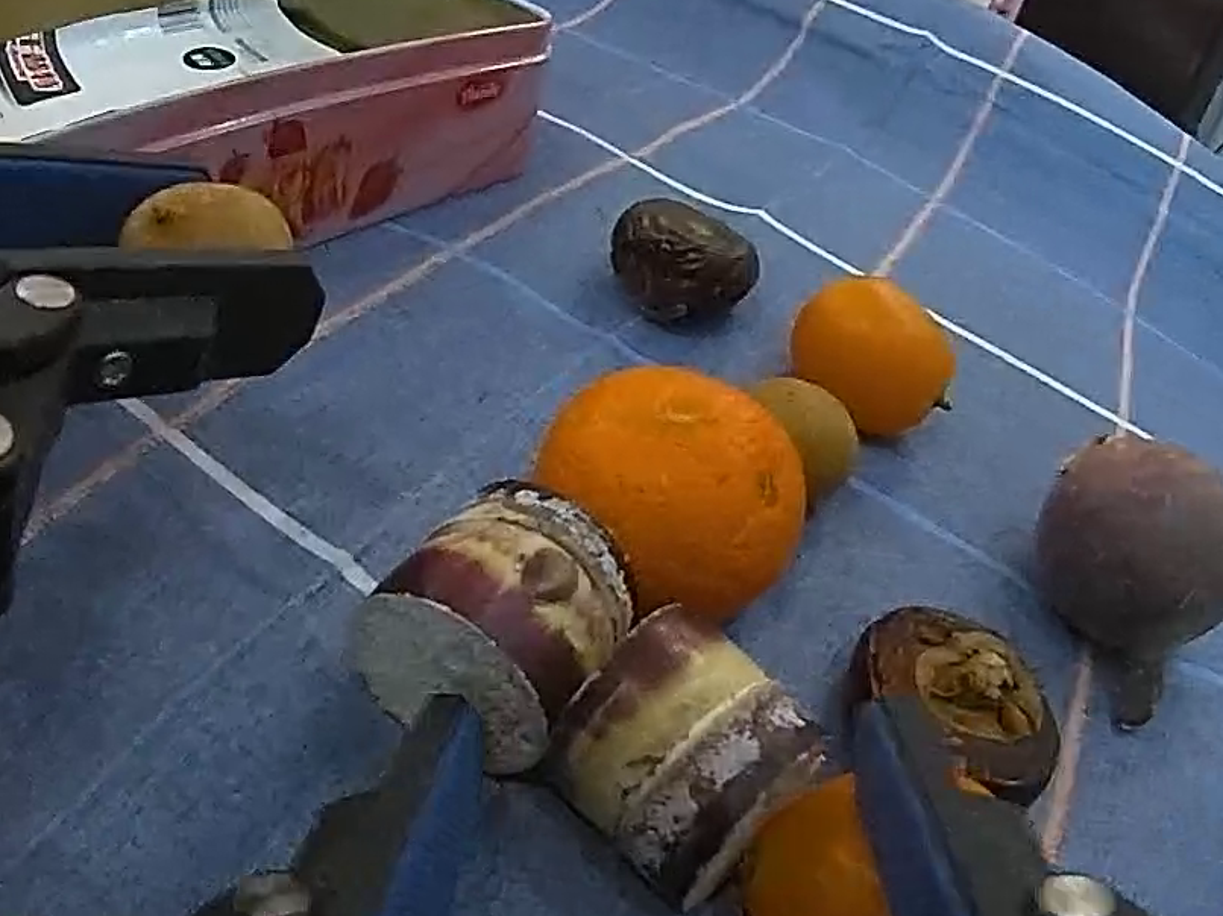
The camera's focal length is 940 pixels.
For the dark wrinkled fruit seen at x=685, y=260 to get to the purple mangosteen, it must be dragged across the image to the right.
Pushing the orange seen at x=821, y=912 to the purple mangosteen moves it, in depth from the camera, farther
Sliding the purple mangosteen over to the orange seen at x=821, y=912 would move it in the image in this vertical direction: down.
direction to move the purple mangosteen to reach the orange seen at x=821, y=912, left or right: left
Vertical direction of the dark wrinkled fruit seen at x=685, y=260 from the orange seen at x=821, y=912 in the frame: up
